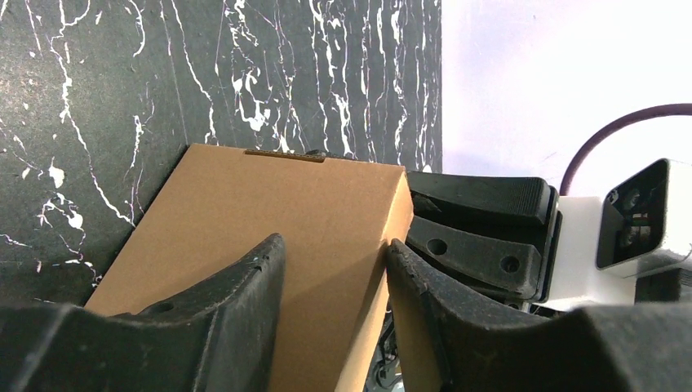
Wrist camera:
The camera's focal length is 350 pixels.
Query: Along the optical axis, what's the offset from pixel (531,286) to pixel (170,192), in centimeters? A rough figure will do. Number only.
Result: 4
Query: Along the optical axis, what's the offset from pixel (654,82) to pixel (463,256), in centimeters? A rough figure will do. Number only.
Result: -41
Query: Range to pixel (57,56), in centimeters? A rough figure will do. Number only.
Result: 15
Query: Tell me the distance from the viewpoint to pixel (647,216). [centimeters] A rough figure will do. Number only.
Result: 14
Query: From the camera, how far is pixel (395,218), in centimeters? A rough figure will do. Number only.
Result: 15
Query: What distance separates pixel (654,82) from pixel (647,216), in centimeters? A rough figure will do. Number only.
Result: 62
